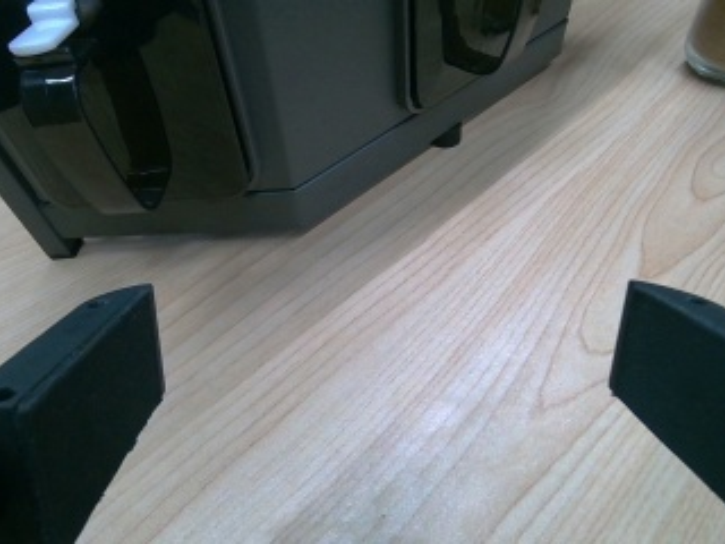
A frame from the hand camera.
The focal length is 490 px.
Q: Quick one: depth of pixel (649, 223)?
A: 172 millimeters
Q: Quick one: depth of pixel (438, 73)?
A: 173 millimeters
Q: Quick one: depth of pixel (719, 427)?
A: 71 millimeters
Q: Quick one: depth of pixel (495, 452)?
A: 118 millimeters
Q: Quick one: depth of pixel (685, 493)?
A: 109 millimeters
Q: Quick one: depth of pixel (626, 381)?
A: 87 millimeters
